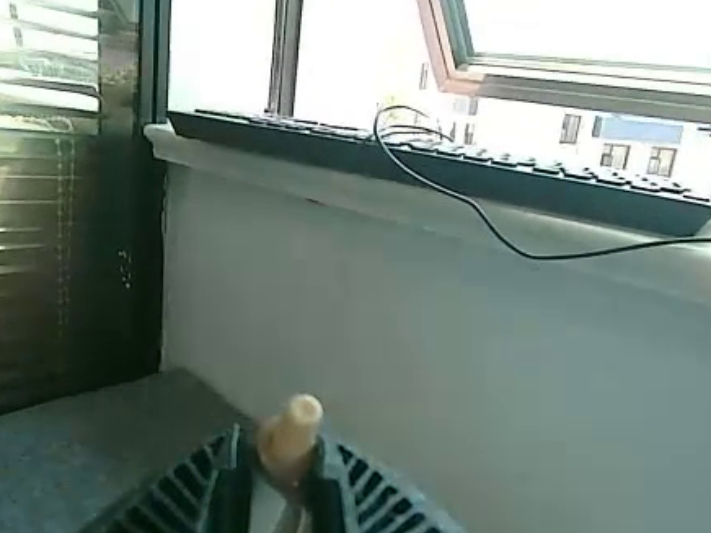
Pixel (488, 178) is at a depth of nineteen inches.
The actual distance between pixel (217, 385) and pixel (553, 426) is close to fourteen inches.
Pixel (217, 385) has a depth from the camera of twenty-nine inches.
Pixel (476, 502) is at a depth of twenty-two inches.
